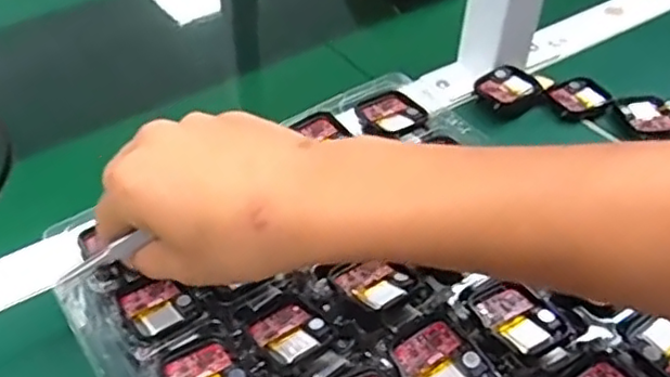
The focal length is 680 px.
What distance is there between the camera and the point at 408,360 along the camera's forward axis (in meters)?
0.320

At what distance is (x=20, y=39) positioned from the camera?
0.789 m

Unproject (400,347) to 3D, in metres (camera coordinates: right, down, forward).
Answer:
(0.030, 0.075, 0.324)

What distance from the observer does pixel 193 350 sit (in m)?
0.323

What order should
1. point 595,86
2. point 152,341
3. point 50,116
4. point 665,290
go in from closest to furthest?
point 665,290 < point 152,341 < point 595,86 < point 50,116

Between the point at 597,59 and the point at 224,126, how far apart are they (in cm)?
39.2

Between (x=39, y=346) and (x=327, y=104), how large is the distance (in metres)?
0.246

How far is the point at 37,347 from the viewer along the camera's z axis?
1.363 feet

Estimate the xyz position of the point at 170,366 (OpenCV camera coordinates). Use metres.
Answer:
(-0.079, 0.085, 0.316)

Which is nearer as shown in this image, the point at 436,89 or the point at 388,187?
the point at 388,187

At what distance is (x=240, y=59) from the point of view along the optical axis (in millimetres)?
950

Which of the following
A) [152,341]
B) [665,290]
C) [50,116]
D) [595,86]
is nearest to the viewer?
[665,290]

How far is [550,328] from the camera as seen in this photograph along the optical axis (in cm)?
34.5

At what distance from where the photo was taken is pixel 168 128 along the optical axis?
1.012ft

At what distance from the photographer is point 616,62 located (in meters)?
0.581

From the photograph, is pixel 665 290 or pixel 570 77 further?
pixel 570 77

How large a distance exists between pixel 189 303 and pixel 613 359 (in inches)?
8.18

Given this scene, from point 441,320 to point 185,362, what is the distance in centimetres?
12.4

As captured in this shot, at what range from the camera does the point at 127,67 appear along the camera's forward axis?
876 millimetres

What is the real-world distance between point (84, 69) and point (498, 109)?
1.788 ft

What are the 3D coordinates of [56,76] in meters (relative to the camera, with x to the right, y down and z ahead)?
(-0.352, -0.142, 0.835)

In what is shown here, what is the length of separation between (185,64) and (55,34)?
6.69 inches

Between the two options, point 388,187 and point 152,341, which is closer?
point 388,187
